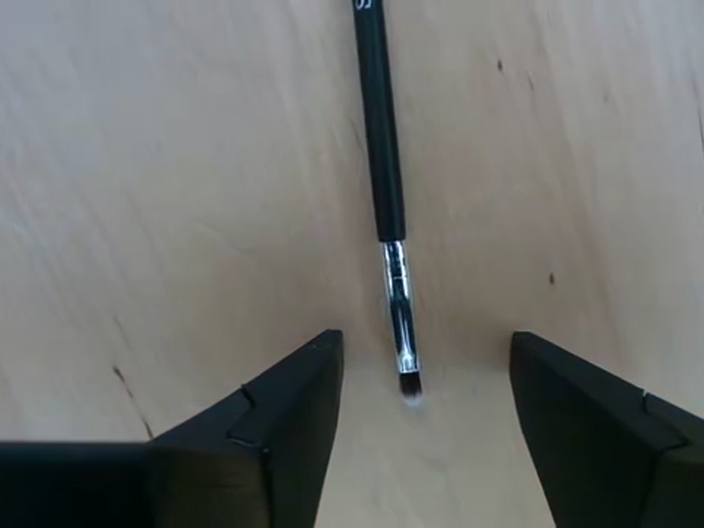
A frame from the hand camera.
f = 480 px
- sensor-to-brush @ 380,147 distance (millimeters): 92
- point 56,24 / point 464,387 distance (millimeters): 110
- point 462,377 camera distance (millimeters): 103
